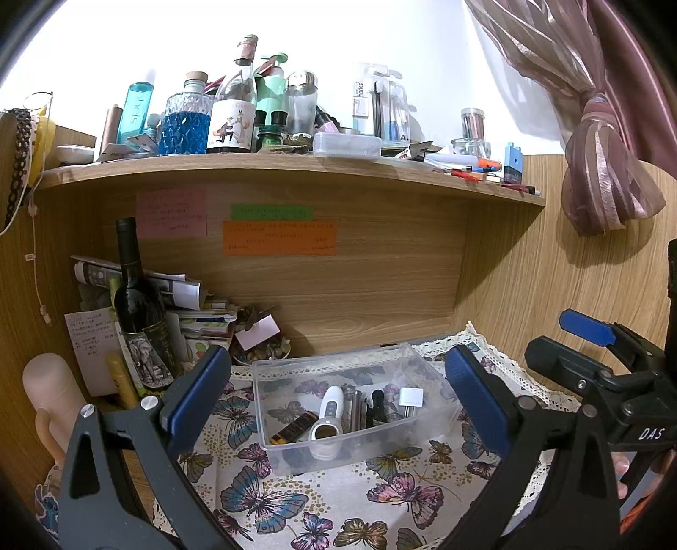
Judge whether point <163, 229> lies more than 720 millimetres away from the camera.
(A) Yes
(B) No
(B) No
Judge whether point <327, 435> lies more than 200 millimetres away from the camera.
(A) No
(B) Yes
(B) Yes
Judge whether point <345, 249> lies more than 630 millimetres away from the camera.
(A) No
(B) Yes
(A) No
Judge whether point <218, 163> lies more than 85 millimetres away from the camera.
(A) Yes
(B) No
(A) Yes
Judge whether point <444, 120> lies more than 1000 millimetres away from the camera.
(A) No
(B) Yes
(A) No
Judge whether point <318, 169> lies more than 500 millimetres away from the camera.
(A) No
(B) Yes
(A) No
